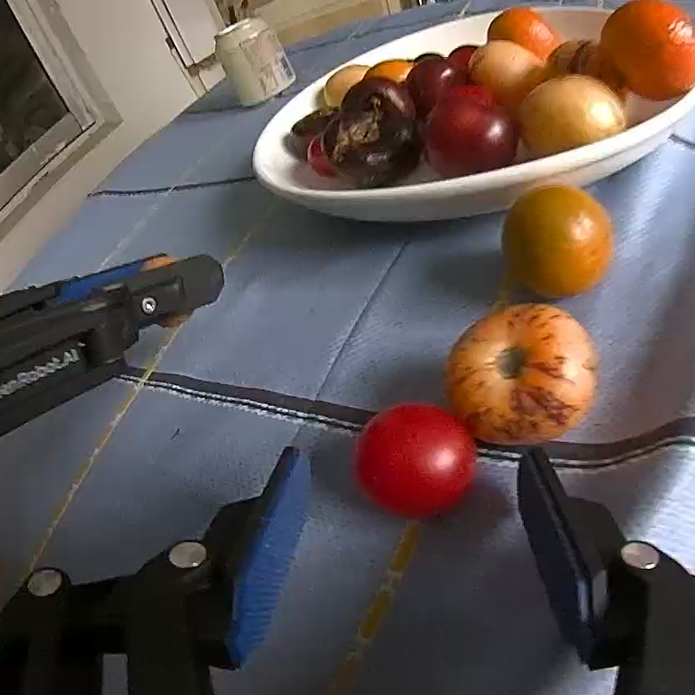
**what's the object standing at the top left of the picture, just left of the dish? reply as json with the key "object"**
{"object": "can"}

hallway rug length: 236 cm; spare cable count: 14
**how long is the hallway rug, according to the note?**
236 cm

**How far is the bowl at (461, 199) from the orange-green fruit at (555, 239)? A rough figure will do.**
About 42 mm, straight-line.

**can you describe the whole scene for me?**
a gripper with black and blue fingers is reaching over a table covered in a blue cloth with dark stripes and thin yellow lines. a few round fruits sit loose on the cloth, and behind them is a white oval dish full of red, orange, tan and dark purple ones. there's also a can at the back and part of another robot arm on the left.

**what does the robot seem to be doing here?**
it looks like it's about to pick up one of the loose round fruits from the table.

